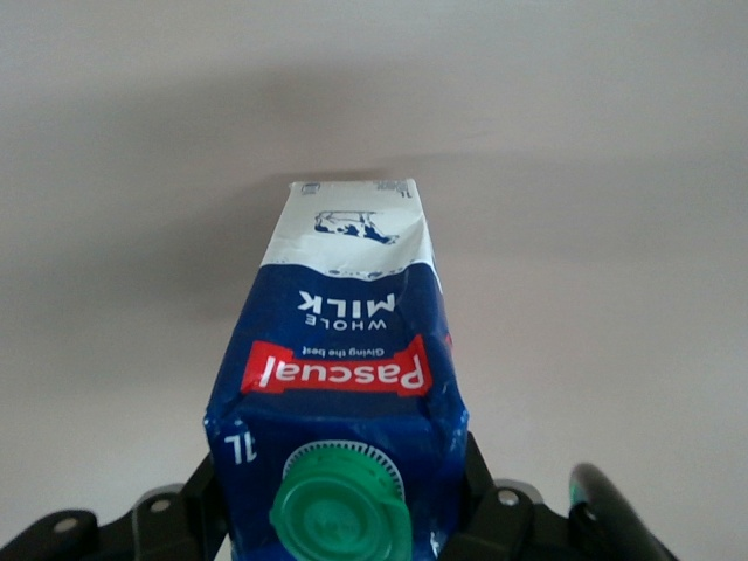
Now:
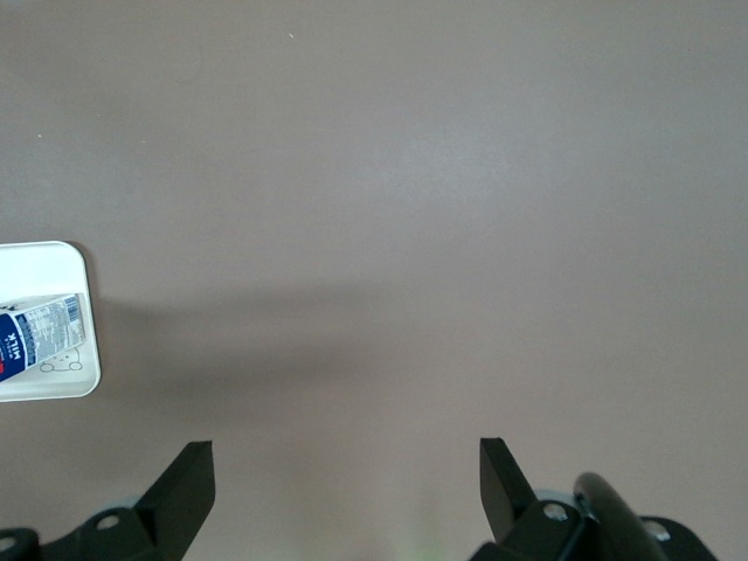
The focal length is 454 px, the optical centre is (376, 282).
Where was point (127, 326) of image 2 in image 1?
out of view
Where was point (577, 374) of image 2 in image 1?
[673, 318]
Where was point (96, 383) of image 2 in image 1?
out of view
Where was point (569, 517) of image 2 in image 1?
on the gripper
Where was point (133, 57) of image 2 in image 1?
out of view
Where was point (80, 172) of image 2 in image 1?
out of view
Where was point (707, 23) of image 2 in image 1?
out of view
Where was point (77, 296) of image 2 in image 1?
out of view
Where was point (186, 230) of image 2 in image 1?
out of view
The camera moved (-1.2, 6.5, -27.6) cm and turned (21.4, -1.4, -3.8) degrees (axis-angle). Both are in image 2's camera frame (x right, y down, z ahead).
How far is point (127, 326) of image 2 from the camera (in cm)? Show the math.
Same point in image 1: out of view, so can't triangulate
Depth: about 62.4 cm
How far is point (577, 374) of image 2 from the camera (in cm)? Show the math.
Same point in image 1: (673, 318)
Lens distortion: small
Corrected for the turn = (673, 318) rotated by (-21.4, 1.4, 3.8) degrees = (716, 529)
Disparity in y = 529 - 374 = 155 px
Pixels from centre = 529 - 282 = 247 px
Depth = (focal length * move down - pixels from centre * move ahead) / disparity = (454 * 6.5 - 247 * (-27.6)) / 155 = (2951 - (-6817.2)) / 155 = 9768.2 / 155 = 63.0 cm
